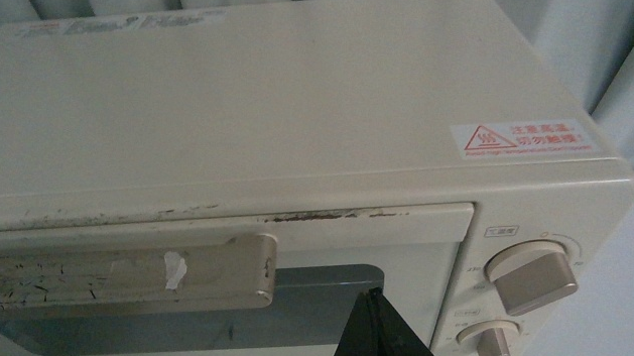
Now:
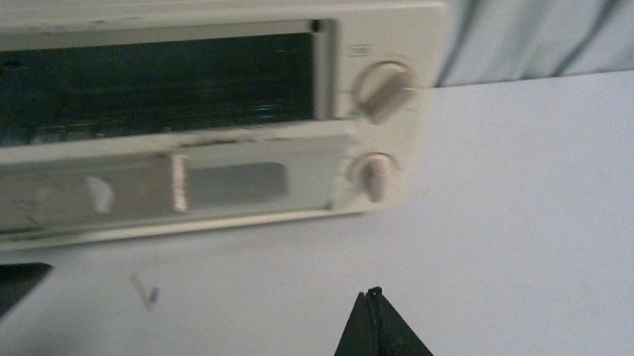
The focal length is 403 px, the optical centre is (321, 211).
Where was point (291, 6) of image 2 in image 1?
[418, 188]
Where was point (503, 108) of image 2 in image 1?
[633, 209]
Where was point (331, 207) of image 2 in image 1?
out of view
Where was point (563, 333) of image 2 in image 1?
out of view
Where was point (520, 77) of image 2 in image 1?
out of view
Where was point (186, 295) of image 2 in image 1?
out of view
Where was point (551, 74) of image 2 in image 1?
out of view
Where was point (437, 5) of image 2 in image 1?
[629, 182]
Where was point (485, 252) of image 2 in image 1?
out of view
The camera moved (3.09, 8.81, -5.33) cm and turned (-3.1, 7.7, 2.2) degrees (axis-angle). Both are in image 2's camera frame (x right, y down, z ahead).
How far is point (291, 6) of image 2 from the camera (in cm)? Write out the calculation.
Match in image 1: (418, 188)
Lens distortion: small
With the camera's turn undone = (418, 188) rotated by (3.1, -7.7, -2.2) degrees = (361, 164)
Disparity in y = 164 - 6 = 158 px
Pixels from centre = 164 - 211 = -47 px
Depth = (focal length * move down - pixels from centre * move ahead) / disparity = (403 * 8.81 - (-47) * (-5.33)) / 158 = (3550.43 - 250.51) / 158 = 3299.92 / 158 = 20.9 cm
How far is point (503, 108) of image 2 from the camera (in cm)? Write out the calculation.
Match in image 1: (633, 209)
Lens distortion: small
With the camera's turn undone = (633, 209) rotated by (3.1, -7.7, -2.2) degrees = (554, 178)
Disparity in y = 178 - 108 = 70 px
Pixels from centre = 178 - 211 = -33 px
Depth = (focal length * move down - pixels from centre * move ahead) / disparity = (403 * 8.81 - (-33) * (-5.33)) / 70 = (3550.43 - 175.89) / 70 = 3374.54 / 70 = 48.2 cm
